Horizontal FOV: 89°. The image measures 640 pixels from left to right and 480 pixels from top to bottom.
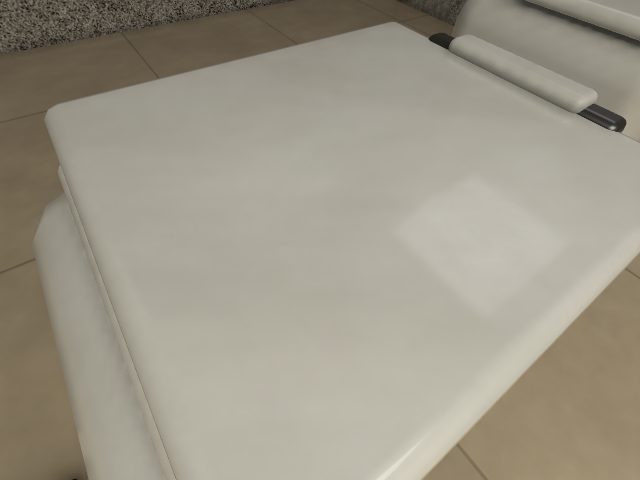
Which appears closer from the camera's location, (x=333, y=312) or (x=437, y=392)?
(x=437, y=392)

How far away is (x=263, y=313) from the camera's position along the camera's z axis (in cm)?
29.5

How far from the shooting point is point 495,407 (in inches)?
22.13

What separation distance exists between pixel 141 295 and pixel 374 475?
24.3 centimetres

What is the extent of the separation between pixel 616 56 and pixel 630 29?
0.155 ft

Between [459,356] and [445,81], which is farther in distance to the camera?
[445,81]

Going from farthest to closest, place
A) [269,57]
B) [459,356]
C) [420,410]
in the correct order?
[269,57] → [459,356] → [420,410]

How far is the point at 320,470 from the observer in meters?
0.226

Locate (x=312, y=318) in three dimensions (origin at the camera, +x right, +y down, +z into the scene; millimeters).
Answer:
(-7, 71, 295)

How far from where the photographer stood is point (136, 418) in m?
0.341

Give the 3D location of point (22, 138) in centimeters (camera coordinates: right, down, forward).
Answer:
(-85.9, -29.3, 94.4)

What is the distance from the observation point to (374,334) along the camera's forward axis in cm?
28.8

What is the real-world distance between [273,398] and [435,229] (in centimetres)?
24.1

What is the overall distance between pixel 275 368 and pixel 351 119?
1.230 ft

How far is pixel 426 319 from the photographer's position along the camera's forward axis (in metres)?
0.299

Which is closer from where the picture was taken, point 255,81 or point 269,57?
point 255,81

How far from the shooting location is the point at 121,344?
0.340m

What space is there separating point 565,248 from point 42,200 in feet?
3.461

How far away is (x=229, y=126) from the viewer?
1.535ft

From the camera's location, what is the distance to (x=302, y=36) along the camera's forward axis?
1471 mm

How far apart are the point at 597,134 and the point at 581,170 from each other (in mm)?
111

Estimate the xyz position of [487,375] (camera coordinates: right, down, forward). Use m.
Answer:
(0.140, 0.113, 0.273)

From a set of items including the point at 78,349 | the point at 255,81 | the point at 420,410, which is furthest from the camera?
the point at 255,81
